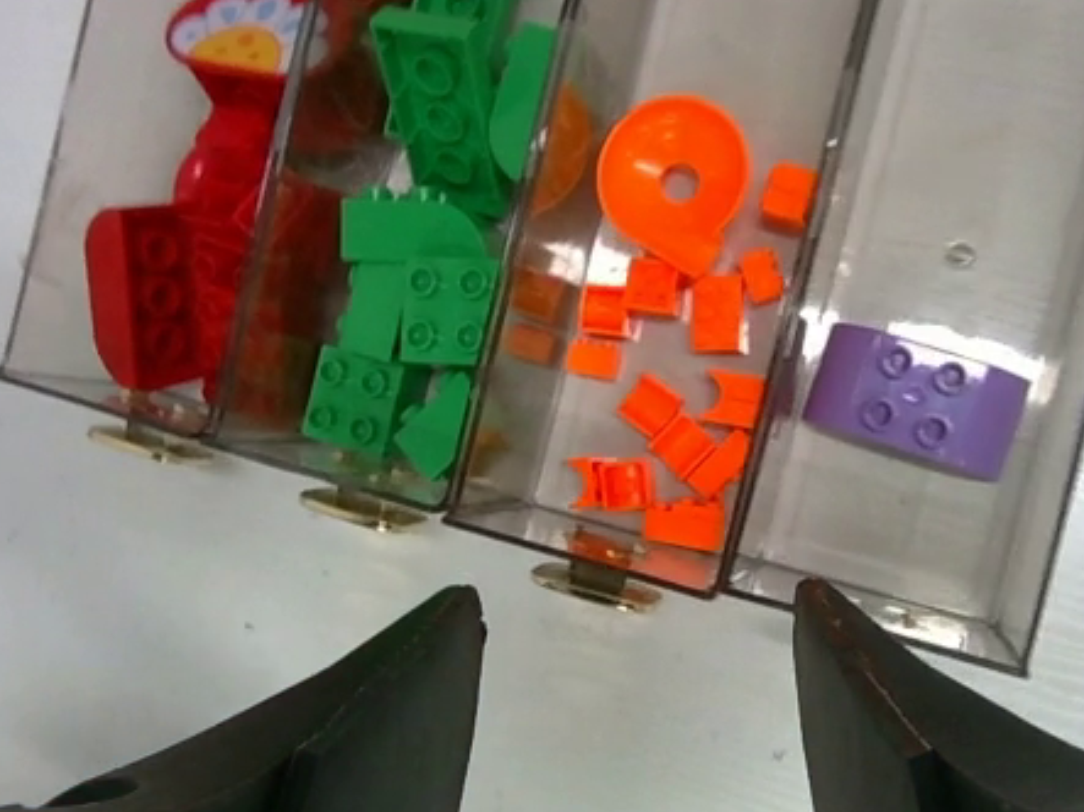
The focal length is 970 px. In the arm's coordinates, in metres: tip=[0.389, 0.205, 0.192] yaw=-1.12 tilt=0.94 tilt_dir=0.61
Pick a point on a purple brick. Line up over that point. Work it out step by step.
Purple brick: pixel (928, 404)
Where the gripper would land: (736, 572)
Offset right in the image ≈ 0.052 m
Offset up in the image ≈ 0.047 m
Image right, in the arm's axes = (cos(yaw), sin(yaw)) = (cos(-1.12), sin(-1.12)) = (0.436, -0.900)
Image up, in the arm's axes = (-sin(yaw), cos(yaw)) = (0.900, 0.436)
Move = offset right × image right + offset up × image up = 0.052 × (0.436, -0.900) + 0.047 × (0.900, 0.436) = (0.065, -0.026) m
New position = tip + move = (0.389, 0.205) + (0.065, -0.026) = (0.454, 0.179) m
Distance to move = √(0.065² + (-0.026)²) = 0.070 m
Lined up already (within 0.02 m)? 0.070 ≥ 0.02, so no
